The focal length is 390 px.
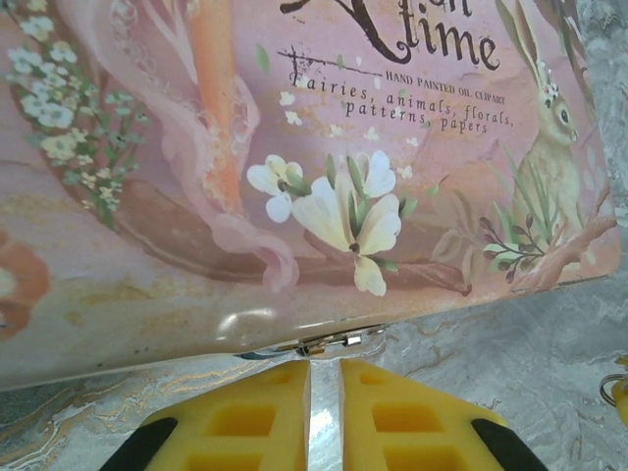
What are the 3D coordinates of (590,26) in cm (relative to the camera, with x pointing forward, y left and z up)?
(35.9, -25.6, 19.8)

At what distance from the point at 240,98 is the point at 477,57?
0.079 metres

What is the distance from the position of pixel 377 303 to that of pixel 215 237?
37mm

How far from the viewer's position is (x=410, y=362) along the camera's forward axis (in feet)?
0.629

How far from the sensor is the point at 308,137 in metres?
0.080

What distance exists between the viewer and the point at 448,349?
0.676ft

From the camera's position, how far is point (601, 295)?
29.5cm

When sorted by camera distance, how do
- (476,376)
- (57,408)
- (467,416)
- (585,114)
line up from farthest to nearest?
(476,376)
(585,114)
(57,408)
(467,416)

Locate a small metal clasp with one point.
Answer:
[332, 341]

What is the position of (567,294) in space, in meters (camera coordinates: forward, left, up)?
(0.272, -0.177, -0.042)

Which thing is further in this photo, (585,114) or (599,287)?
(599,287)

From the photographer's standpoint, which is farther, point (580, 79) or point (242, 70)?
point (580, 79)

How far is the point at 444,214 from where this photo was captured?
96 millimetres

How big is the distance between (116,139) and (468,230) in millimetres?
82

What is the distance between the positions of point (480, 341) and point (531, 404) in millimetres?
59

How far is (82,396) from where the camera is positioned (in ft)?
0.402

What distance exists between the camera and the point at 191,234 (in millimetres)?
65

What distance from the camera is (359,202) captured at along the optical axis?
0.275ft
